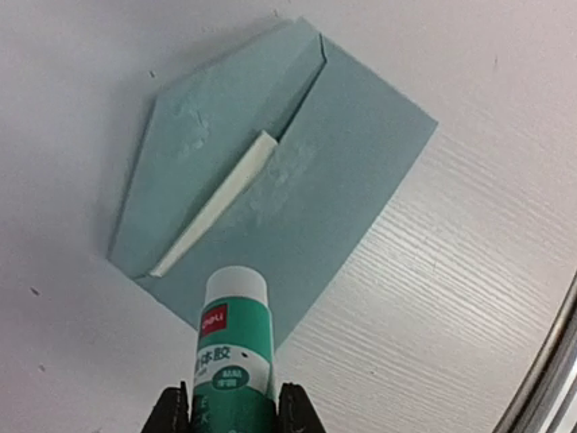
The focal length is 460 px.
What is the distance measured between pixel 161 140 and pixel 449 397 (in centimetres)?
28.7

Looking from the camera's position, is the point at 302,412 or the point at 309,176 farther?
the point at 309,176

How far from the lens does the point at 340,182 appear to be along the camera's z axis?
316 mm

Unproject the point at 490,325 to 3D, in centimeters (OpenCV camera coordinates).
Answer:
(15.6, 8.6, 32.7)

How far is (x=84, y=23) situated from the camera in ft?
0.989

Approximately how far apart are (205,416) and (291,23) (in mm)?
293

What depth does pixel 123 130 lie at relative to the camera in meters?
0.303

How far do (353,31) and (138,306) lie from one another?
0.826 ft

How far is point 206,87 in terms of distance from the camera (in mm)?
309

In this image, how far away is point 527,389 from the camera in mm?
332

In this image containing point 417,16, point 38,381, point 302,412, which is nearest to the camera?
point 302,412

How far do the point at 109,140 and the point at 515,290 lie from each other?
325 mm

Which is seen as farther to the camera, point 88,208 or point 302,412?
point 88,208

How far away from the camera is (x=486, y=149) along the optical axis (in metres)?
0.328

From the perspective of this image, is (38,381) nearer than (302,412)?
No

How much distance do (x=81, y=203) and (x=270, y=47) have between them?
175 mm

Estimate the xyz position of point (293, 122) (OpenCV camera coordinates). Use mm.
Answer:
(4, -65, 313)

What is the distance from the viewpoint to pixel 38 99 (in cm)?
29.7

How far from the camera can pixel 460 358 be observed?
324 mm

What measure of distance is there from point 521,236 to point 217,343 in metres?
0.301

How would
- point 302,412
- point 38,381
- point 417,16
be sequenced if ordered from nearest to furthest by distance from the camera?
point 302,412, point 38,381, point 417,16

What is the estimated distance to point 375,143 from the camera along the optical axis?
0.319m

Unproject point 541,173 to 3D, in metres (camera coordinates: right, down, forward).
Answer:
(0.205, -0.030, 0.333)
